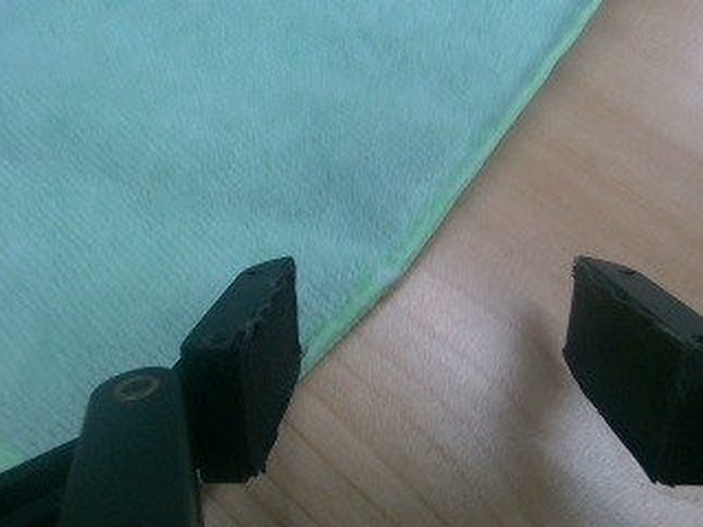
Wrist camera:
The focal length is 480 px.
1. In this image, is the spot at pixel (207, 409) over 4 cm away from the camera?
yes
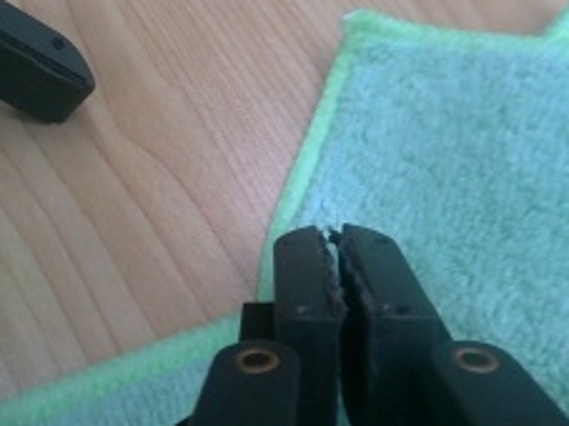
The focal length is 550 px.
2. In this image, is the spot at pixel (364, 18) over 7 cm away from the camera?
yes
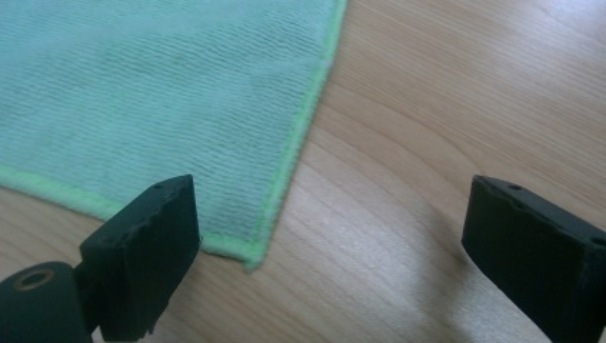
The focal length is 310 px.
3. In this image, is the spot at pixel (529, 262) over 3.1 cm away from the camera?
yes
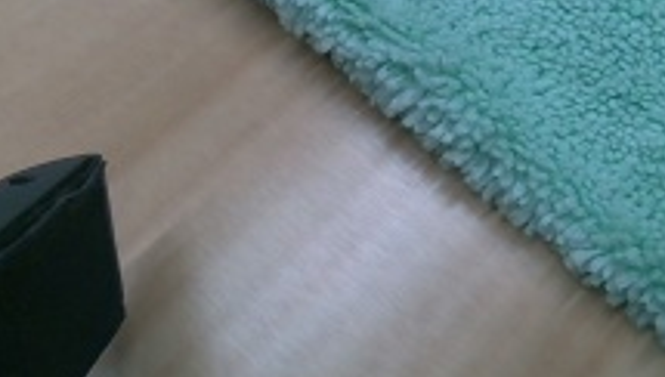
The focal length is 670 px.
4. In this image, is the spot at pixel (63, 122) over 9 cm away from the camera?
yes
